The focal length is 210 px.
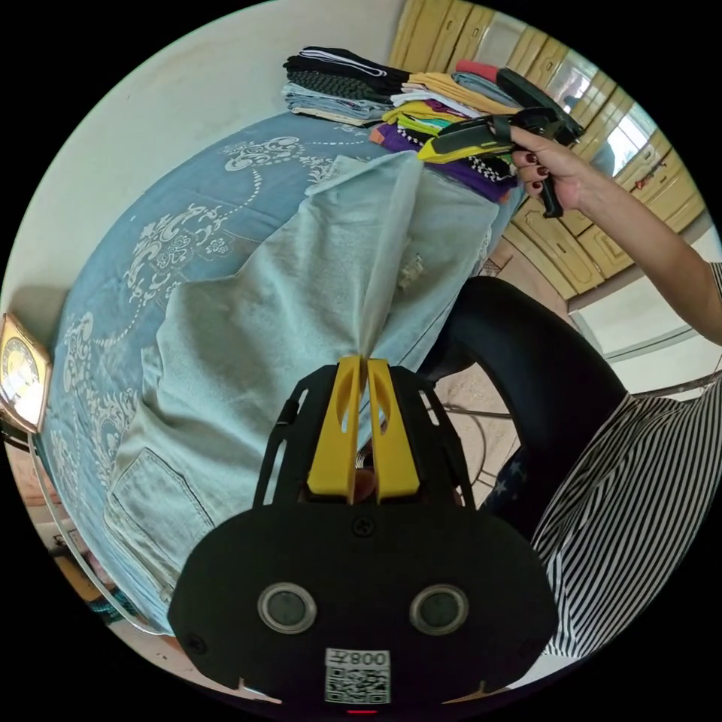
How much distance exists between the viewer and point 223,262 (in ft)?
1.472

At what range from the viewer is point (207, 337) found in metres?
0.358

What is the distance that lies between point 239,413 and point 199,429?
0.354 feet

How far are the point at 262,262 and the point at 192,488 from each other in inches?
20.61

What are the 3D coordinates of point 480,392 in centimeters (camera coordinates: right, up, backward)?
(81.1, -17.1, -133.1)

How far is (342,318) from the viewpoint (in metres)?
0.414

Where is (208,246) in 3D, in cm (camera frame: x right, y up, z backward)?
(-45.8, 35.8, -45.5)

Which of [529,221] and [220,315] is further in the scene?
[529,221]

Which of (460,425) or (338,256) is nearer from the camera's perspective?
(338,256)

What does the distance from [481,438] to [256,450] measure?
1.413m

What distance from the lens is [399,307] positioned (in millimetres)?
433

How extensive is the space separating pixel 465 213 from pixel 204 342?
85.2 centimetres

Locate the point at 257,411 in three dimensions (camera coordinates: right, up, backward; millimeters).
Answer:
(-201, -82, -363)

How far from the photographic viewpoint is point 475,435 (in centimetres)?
127.4

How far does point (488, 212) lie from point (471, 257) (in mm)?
280

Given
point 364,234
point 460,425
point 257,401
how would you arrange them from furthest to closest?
point 460,425, point 364,234, point 257,401

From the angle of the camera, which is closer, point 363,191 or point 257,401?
point 257,401

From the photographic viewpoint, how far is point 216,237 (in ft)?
1.520

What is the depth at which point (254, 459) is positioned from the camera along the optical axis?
35.2 cm

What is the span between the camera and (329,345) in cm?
39.8

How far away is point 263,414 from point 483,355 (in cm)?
53.2

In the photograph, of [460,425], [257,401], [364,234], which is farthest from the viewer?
[460,425]

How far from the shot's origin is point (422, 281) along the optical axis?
0.459 meters
